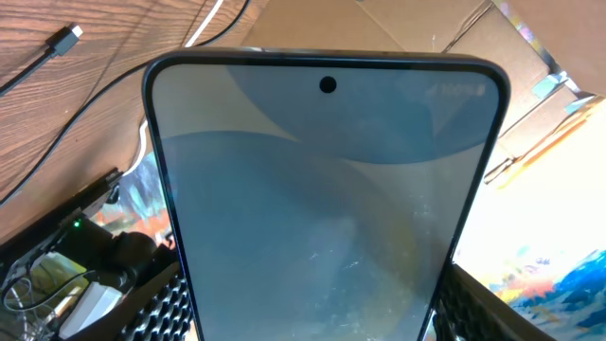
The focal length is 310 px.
Question: If I'm looking through this camera, how far away is the surface at (x=362, y=314)? [centimetres]
Answer: 9.3 centimeters

Question: distance from camera to the surface at (x=336, y=149)? [centimetres]
Answer: 6.7 centimeters

Question: Which one's nearer, the surface at (x=285, y=281) or the surface at (x=164, y=92)?
Answer: the surface at (x=164, y=92)

Question: I need to know: is the surface at (x=518, y=71) nearer the camera than the surface at (x=256, y=165) is?
Answer: no

Question: Tell me the distance between the camera and the surface at (x=498, y=78). [centimetres]
Answer: 6.0 centimeters

Question: Report the point-to-point distance between the surface at (x=498, y=78) and the surface at (x=256, y=165). [centimetres]
Answer: 5.3 centimeters

